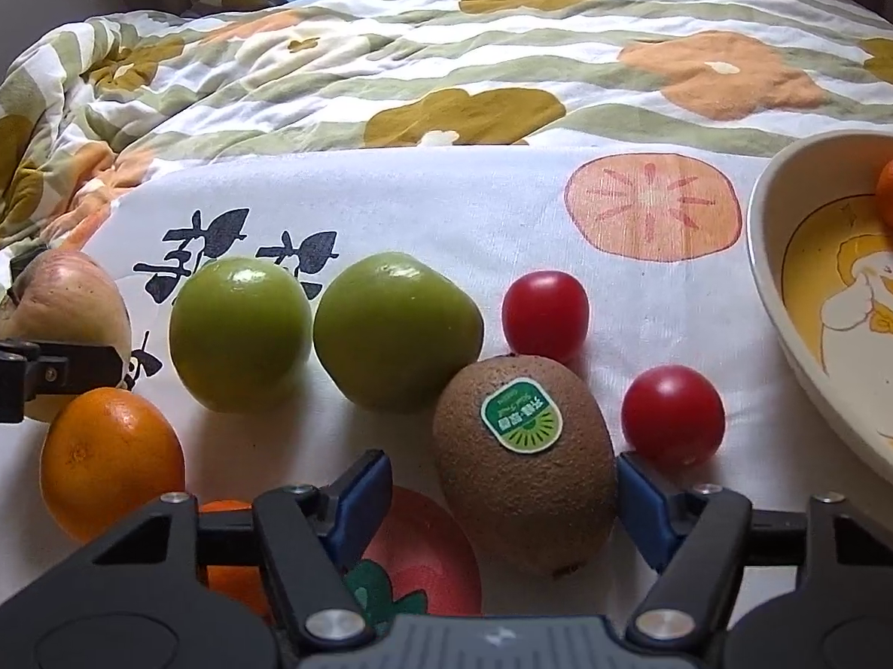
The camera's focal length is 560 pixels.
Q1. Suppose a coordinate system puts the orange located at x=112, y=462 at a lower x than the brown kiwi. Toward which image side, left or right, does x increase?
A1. right

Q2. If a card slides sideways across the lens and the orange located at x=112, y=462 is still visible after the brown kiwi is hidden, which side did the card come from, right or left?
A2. right

